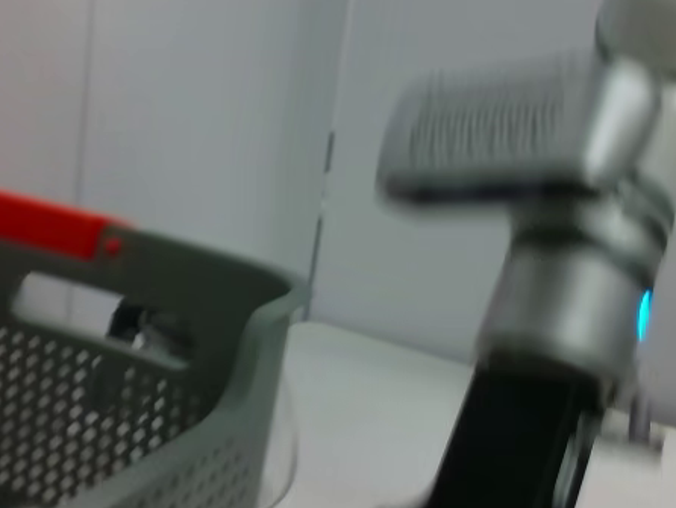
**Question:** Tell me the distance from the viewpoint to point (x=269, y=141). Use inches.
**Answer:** 32.8

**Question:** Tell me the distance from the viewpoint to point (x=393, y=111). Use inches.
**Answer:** 36.5

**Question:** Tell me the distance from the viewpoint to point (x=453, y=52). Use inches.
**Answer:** 35.3

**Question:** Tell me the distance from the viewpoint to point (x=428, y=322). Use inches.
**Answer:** 37.7

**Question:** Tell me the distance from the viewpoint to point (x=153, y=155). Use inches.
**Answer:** 26.8

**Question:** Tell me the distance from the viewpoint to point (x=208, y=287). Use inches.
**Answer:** 17.1

